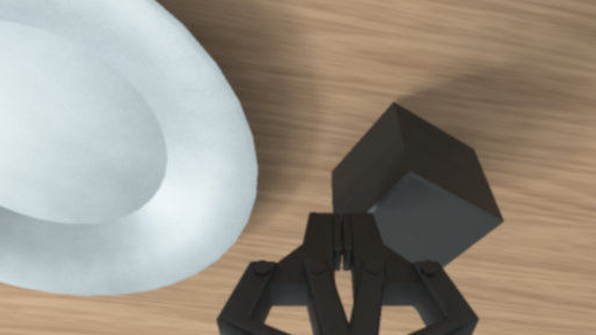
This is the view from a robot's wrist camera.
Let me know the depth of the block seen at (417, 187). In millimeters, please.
149 millimeters

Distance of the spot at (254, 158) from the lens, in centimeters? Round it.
18 centimeters

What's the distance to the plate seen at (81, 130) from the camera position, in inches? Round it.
7 inches

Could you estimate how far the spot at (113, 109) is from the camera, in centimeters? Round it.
18 centimeters

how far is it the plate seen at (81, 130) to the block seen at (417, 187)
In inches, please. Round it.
5 inches

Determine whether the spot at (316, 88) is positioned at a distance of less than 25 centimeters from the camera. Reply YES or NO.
YES

